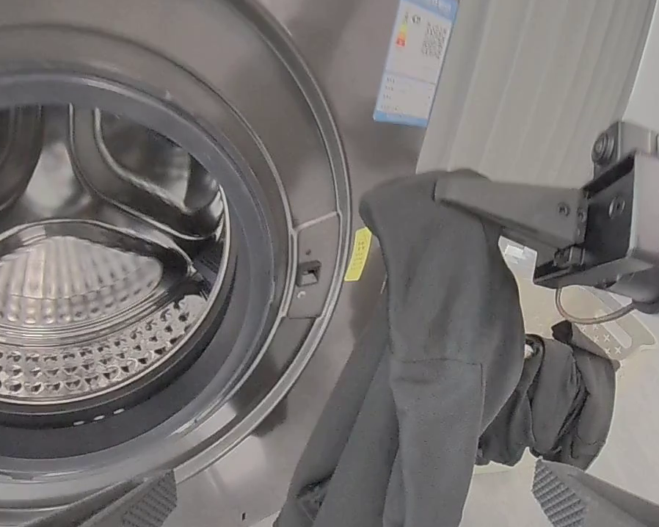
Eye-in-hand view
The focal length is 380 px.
dist the point at (26, 143) to the point at (108, 260) (centimetres)?
Answer: 20.1
Find the depth of the point at (26, 143). Give it in centimetres.
Answer: 36.1
Which has the larger distance to the camera, the point at (108, 260) or the point at (635, 83)?
Answer: point at (635, 83)
Could you estimate how much farther the point at (252, 336) is from the camera than the point at (629, 233) (centimetres)?
Answer: 19.9
Estimate how far the point at (635, 83) lies from the point at (252, 336) in the physical scene. Give it in centimetres.
Answer: 253.4
Is the distance from the camera to the point at (436, 451) greater than the distance to the point at (627, 453)?
Answer: no
Give the 3D distance separating the point at (436, 451) and the point at (627, 453). Give it in centimetres.
Answer: 96.7
